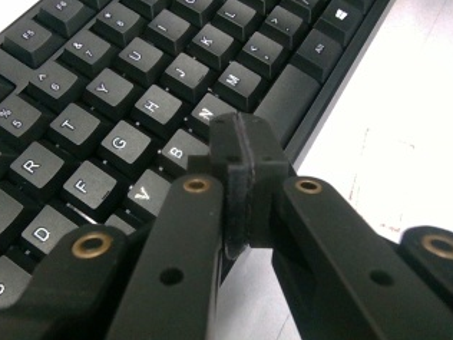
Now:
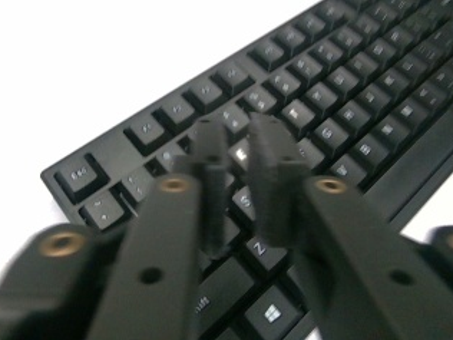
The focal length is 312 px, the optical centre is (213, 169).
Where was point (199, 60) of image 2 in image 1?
out of view
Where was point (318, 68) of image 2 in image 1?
[103, 46]
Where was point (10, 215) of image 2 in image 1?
out of view
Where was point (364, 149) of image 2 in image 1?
[175, 154]
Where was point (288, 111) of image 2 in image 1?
[59, 124]
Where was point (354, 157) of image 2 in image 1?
[162, 168]
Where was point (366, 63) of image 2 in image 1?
[172, 24]
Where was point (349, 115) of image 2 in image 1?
[150, 108]
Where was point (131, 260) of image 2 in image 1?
on the gripper
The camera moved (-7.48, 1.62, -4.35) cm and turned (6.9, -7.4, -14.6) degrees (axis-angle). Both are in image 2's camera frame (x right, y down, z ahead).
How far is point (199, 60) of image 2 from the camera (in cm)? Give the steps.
In image 1: out of view, so can't triangulate
Depth ≈ 20.2 cm
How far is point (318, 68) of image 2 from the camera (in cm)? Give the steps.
In image 1: (103, 46)
Lens distortion: small
With the camera's turn undone = (103, 46) rotated by (-6.9, 7.4, 14.6) degrees = (177, 73)
Disparity in x = 177 − 318 = -141 px
Pixels from centre = 177 − 213 = -36 px
Depth = (focal length × move right − pixels from centre × move ahead) / disparity = (312 × (-7.48) − (-36) × (-4.35)) / (-141) = (-2333.76 − 156.6) / (-141) = -2490.36 / (-141) = 17.7 cm
